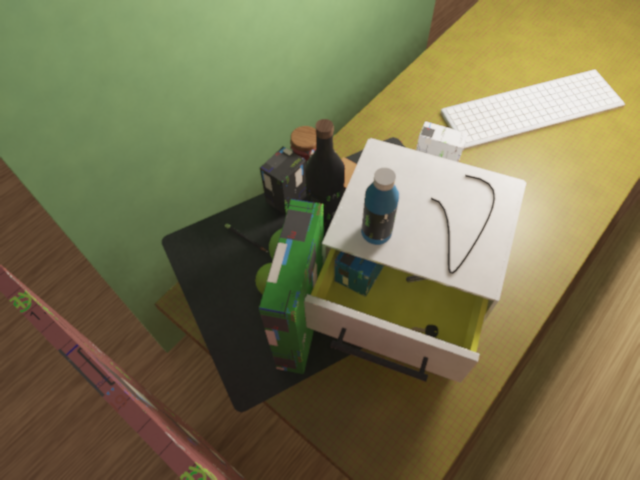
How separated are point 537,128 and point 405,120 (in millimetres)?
314

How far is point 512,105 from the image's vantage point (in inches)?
49.85

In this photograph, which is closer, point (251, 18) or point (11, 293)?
point (11, 293)

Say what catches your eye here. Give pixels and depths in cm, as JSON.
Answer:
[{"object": "box", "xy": [283, 179], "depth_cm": 103.0}]

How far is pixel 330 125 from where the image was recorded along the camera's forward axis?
33.93 inches

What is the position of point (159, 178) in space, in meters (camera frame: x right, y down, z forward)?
(-0.405, -0.155, 1.297)

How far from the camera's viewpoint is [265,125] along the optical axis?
5.058 feet

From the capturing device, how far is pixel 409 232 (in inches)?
32.33

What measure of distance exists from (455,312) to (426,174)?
0.240 metres

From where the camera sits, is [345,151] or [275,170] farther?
[345,151]

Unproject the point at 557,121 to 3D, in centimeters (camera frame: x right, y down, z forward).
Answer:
(57.3, -28.6, 124.1)

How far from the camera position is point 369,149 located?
910 mm

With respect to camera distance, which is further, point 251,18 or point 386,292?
point 251,18

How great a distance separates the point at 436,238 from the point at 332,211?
10.49 inches

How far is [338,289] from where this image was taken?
35.40 inches

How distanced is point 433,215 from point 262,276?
35.0 centimetres

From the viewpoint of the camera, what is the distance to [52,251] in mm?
2097

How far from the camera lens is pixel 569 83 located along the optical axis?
4.276 ft
